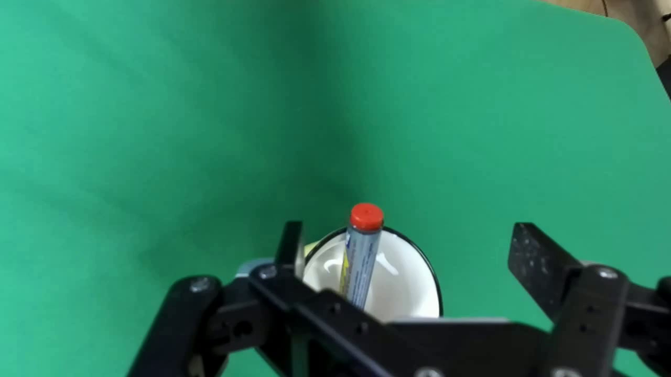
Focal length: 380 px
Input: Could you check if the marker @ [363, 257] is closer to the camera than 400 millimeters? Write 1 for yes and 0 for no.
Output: 1
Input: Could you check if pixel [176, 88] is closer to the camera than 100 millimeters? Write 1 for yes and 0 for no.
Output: 0
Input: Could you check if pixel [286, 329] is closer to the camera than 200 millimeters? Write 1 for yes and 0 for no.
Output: 1
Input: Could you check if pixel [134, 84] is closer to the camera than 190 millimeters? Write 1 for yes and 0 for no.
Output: 0
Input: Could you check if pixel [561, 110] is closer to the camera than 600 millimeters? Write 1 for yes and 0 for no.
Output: 1
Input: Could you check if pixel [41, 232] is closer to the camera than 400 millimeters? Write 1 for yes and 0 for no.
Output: 1
